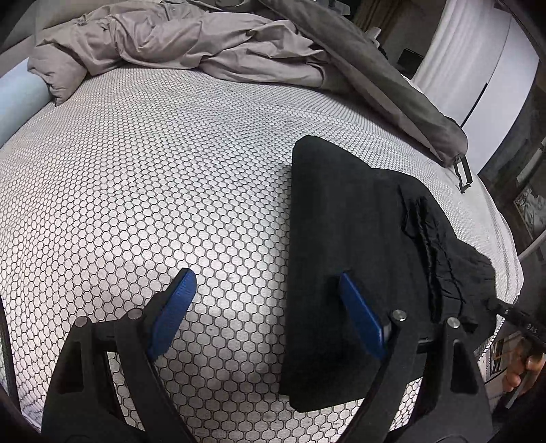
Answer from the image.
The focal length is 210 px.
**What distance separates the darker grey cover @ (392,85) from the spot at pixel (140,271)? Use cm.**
77.3 cm.

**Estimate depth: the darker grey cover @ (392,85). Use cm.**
48.6 cm.

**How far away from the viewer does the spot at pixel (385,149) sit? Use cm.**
55.9 cm.

